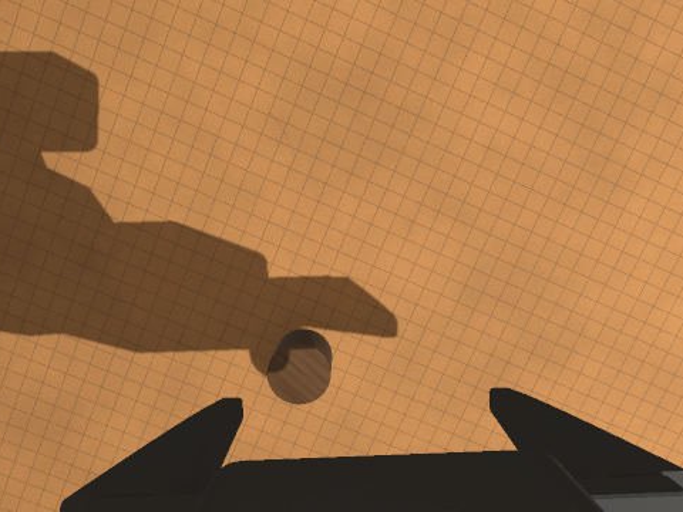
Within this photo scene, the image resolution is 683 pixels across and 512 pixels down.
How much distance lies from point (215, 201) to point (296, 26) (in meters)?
0.089

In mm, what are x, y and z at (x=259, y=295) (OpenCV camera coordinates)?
(-41, 20, 205)

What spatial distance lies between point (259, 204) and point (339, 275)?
5.2cm

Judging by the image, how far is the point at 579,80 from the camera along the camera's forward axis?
7.54 inches

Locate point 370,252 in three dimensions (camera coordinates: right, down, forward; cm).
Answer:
(1.4, -0.2, 20.2)

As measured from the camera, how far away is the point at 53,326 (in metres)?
0.208

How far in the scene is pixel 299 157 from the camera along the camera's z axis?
0.645 ft

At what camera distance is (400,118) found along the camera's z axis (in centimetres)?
19.4

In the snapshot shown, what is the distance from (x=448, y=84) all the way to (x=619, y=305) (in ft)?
0.456

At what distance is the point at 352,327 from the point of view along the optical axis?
0.207m

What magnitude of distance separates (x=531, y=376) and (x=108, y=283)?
0.217 metres

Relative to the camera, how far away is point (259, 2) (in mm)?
188

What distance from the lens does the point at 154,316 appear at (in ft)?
0.678

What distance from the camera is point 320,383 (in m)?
0.186
